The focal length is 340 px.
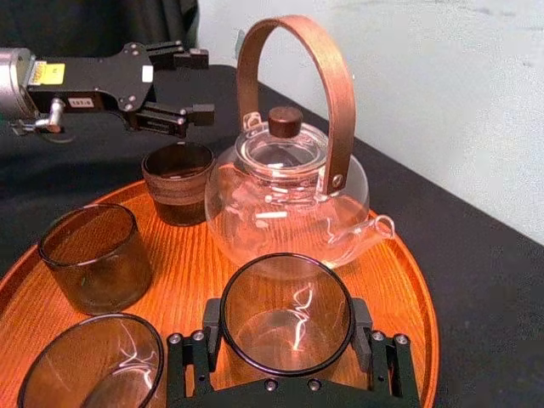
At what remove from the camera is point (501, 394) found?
208 mm

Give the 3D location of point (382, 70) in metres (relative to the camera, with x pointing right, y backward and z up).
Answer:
(0.135, -0.418, 0.174)

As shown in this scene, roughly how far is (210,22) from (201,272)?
0.74 meters

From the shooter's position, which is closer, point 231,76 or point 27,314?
point 27,314

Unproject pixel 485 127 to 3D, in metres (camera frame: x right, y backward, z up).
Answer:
(0.210, -0.329, 0.081)

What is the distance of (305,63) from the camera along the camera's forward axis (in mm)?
545

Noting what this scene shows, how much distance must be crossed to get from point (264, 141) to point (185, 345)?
6.31 inches

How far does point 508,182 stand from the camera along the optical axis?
1.069 feet

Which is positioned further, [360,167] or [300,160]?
[360,167]

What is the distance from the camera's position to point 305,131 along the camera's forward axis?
269 millimetres

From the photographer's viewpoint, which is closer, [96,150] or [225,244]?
[225,244]

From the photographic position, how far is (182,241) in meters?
0.31

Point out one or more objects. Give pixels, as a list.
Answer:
- glass [286, 326]

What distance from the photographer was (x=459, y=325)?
0.25 m

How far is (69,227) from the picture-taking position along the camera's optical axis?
254 mm

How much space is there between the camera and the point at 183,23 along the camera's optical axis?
0.87 metres

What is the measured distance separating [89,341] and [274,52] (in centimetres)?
56.9

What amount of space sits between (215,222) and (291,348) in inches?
4.73
